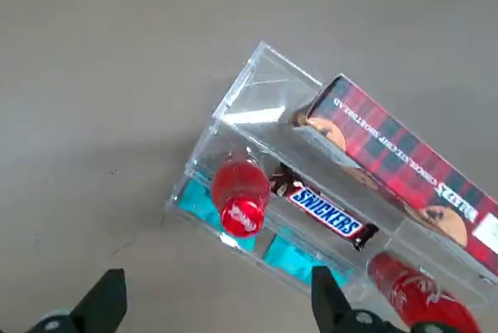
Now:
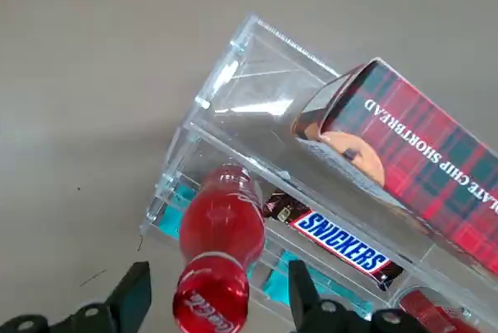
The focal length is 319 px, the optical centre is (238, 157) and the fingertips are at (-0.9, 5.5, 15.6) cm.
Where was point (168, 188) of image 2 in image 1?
[192, 170]
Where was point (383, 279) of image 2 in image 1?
[358, 241]
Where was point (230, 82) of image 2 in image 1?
[245, 88]
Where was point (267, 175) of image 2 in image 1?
[271, 154]
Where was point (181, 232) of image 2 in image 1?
[214, 188]
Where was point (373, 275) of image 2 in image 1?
[350, 239]
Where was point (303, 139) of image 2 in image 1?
[297, 127]
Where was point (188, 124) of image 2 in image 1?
[216, 115]
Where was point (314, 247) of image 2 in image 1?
[305, 216]
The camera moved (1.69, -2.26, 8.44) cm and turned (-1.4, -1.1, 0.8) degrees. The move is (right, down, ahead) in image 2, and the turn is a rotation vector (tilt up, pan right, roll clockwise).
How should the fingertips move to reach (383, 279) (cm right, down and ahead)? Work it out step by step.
Same point in image 1: (358, 241)
Lens distortion: small
Corrected for the turn = (358, 241) rotated by (1.4, 1.1, -0.8) degrees = (365, 232)
Parallax in y = 232 - 279 = -47 px
Pixels from centre = 232 - 157 = 75 px
Depth = (focal length · move down - pixels from centre · move ahead) / parallax = (319 · (-2.26) - 75 · 8.44) / (-47) = (-720.94 - 633) / (-47) = -1353.94 / (-47) = 28.8 cm
Right of the camera = (x - centre x) · depth / focal length = (383 - 238) · 28.8 / 319 = 13.1 cm
Down from the camera = (y - centre y) · depth / focal length = (279 - 157) · 28.8 / 319 = 11.0 cm
From the fingertips = (right, down, depth) - fingertips = (13.1, 11.0, 28.8) - (-0.9, 5.5, 15.6) = (14.0, 5.5, 13.2) cm
Between the fingers? no
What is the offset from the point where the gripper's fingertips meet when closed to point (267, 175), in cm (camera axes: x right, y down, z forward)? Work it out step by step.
Same point in image 1: (271, 154)
Lens distortion: small
Corrected for the turn = (271, 154) rotated by (1.4, 1.1, -0.8) degrees = (277, 146)
Parallax in y = 146 - 175 = -29 px
Pixels from centre = 146 - 157 = -11 px
Depth = (focal length · move down - pixels from centre · move ahead) / parallax = (319 · (-2.26) - (-11) · 8.44) / (-29) = (-720.94 - (-92.84)) / (-29) = -628.1 / (-29) = 21.7 cm
Right of the camera = (x - centre x) · depth / focal length = (267 - 238) · 21.7 / 319 = 2.0 cm
Down from the camera = (y - centre y) · depth / focal length = (175 - 157) · 21.7 / 319 = 1.2 cm
From the fingertips = (right, down, depth) - fingertips = (2.0, 1.2, 21.7) - (-0.9, 5.5, 15.6) = (2.9, -4.3, 6.1) cm
Between the fingers? no
